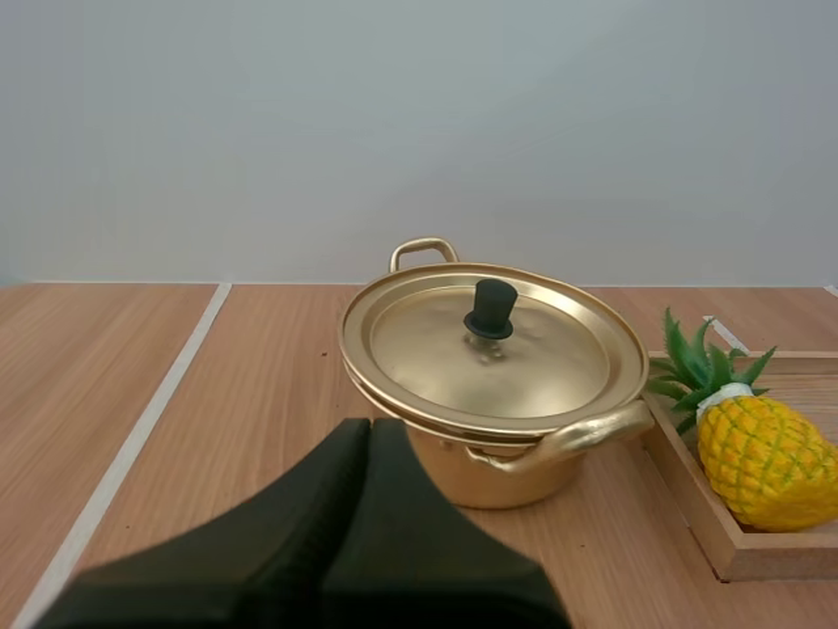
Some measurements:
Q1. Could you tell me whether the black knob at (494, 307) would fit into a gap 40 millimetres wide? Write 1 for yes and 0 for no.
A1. 1

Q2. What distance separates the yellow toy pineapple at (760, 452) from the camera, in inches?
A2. 9.3 inches

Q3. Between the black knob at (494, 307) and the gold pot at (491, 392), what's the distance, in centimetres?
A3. 4.9 centimetres

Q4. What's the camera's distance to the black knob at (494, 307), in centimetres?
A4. 27.3 centimetres

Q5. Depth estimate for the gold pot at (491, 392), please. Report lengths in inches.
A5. 9.7 inches

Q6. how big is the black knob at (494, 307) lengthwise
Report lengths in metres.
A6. 0.032 metres

